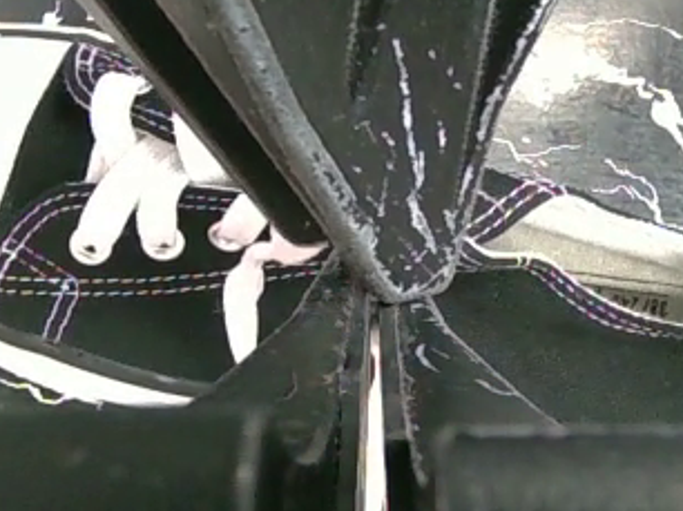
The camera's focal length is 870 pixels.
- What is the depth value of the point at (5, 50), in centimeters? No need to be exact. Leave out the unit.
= 22
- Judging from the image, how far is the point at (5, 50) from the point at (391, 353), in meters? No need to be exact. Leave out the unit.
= 0.16
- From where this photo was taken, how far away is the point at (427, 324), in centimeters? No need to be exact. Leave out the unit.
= 11
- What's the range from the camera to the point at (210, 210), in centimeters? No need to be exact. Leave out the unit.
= 20
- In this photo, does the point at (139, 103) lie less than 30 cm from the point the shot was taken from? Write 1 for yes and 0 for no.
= 1
